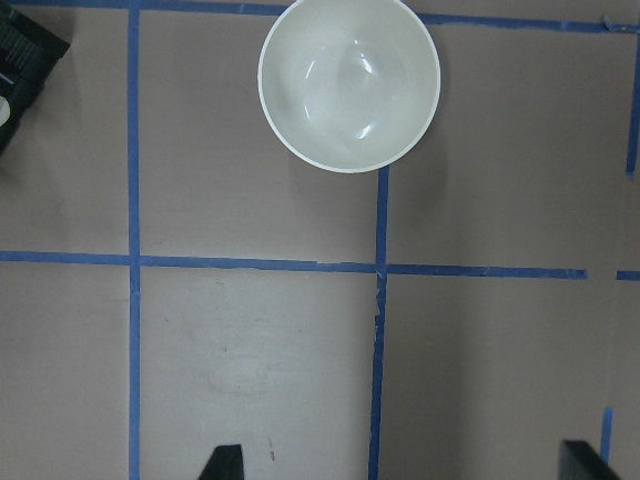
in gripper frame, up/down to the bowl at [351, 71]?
On the wrist cam picture, the bowl is away from where the fingers aim, vertically, by 20.8 cm up.
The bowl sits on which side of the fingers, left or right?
To grasp the bowl, the jaws have to slide left.
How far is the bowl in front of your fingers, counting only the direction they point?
The approach-axis offset between the TCP and the bowl is 35.0 cm.
